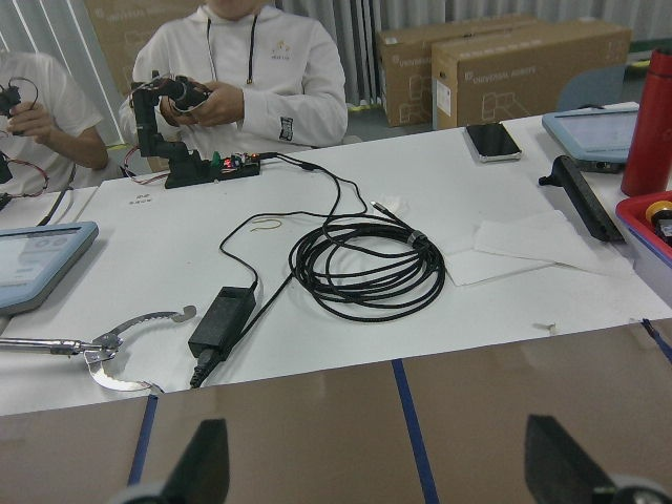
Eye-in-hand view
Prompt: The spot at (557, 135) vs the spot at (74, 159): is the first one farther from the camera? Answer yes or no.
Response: No

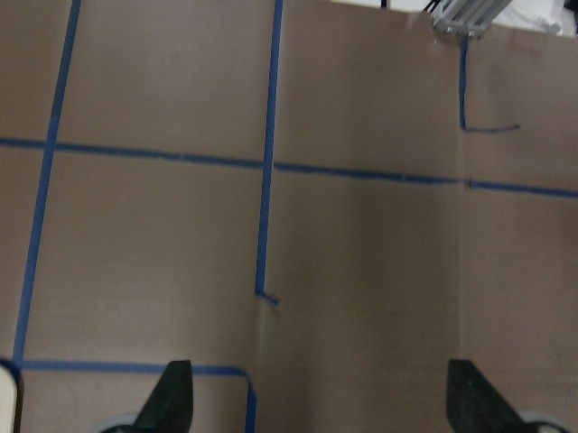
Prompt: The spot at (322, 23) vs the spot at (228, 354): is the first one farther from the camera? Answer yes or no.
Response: Yes

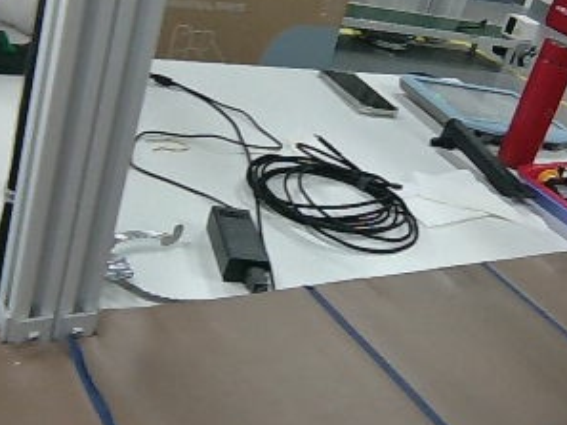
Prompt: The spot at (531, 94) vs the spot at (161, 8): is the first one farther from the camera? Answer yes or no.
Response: Yes

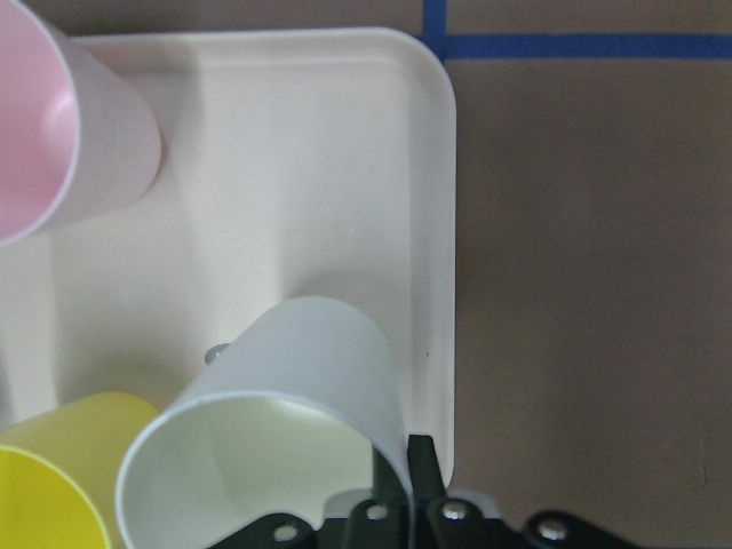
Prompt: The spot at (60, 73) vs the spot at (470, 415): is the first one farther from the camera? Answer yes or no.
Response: No

